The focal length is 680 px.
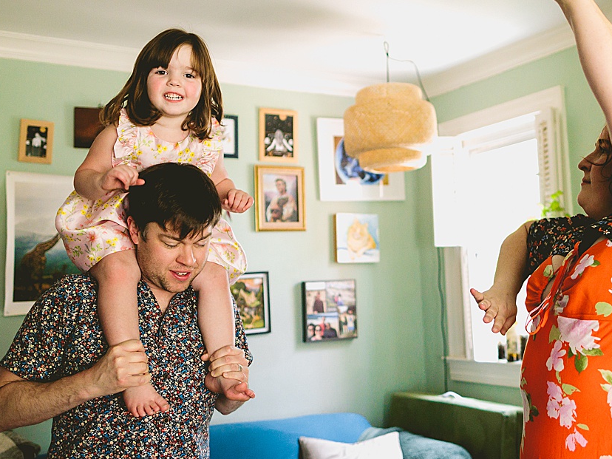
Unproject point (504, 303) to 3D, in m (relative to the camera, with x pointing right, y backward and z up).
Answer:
(0.41, -1.40, -0.15)

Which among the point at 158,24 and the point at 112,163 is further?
the point at 158,24

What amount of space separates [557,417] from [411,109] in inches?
92.7

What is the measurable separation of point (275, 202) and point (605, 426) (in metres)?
3.44

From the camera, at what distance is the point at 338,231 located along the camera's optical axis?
4659 millimetres

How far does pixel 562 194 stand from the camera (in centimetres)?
373

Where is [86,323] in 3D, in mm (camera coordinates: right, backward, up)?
(-483, -1537, -205)

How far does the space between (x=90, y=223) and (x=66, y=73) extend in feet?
8.75

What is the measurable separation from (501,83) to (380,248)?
1.42 meters

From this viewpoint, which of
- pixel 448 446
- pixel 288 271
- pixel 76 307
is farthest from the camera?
pixel 288 271

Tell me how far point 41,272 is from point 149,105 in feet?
7.49

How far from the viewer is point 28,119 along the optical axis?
385 centimetres

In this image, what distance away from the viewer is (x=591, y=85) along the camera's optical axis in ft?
3.24

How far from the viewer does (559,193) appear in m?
3.49

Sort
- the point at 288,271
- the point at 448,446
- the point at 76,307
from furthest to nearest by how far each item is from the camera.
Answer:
the point at 288,271
the point at 448,446
the point at 76,307

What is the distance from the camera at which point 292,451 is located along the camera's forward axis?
386 centimetres

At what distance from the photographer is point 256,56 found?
14.1ft

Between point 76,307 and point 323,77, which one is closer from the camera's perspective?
point 76,307

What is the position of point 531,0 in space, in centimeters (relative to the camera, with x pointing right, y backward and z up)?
(116, -337, 117)

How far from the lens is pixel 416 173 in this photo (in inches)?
196

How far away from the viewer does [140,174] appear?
1.59 metres

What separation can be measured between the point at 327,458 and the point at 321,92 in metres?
2.42

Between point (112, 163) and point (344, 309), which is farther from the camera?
point (344, 309)
